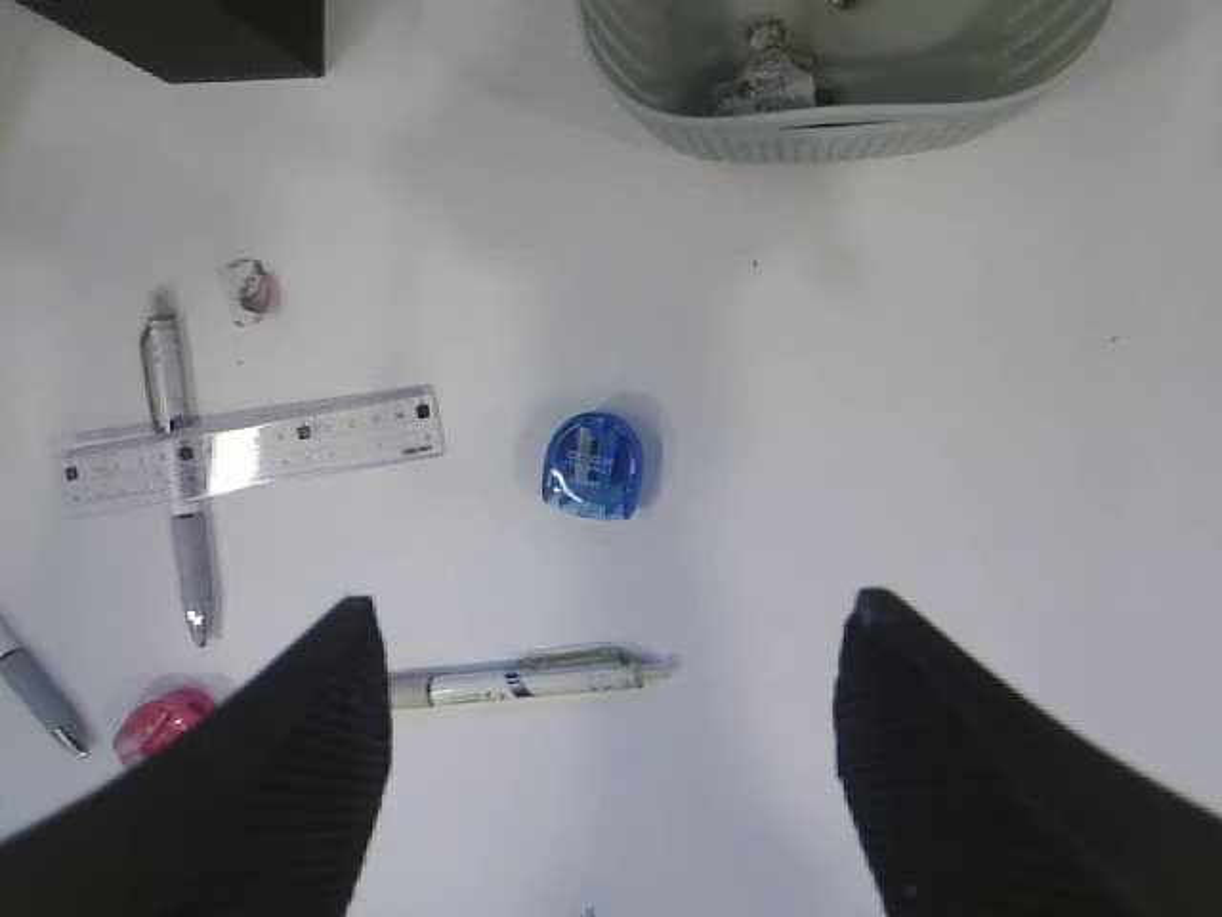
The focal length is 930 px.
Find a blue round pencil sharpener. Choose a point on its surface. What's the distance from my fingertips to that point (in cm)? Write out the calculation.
Where the fingertips would meet: at (605, 619), depth ≈ 12.1 cm
Blue round pencil sharpener: at (594, 465), depth ≈ 34.9 cm
Ahead = object depth − fingertip depth = 34.9 − 12.1 = 22.8 cm
Right of the fingertips ≈ -0.6 cm
Down from the fingertips ≈ -1.0 cm
Straight-line distance = √(ahead² + right² + down²) = √(22.8² + (-0.6)² + (-1.0)²) = 22.8 cm
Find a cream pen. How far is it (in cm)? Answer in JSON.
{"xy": [531, 677], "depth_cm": 36.3}
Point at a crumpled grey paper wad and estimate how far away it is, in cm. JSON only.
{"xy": [768, 71], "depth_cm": 33.9}
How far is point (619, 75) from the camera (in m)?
0.307
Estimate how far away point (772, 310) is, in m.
0.355
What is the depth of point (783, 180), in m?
0.355
